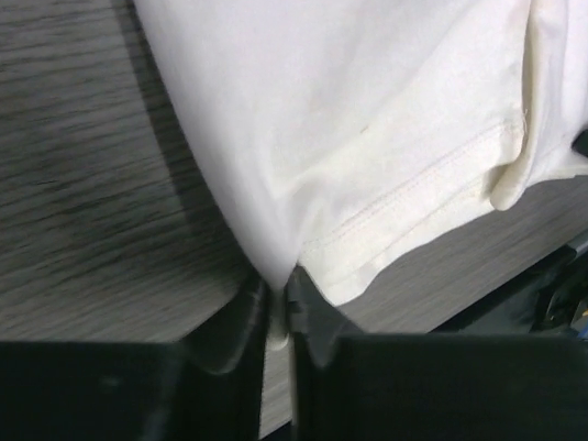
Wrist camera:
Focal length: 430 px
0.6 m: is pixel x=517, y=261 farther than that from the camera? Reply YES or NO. NO
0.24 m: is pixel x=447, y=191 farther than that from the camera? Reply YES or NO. NO
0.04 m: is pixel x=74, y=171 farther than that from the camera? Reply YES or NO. YES
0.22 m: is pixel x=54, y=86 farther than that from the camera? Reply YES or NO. NO
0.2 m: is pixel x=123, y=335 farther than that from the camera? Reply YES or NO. NO
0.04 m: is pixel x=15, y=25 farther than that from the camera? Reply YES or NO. YES
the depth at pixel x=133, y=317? About 0.130 m
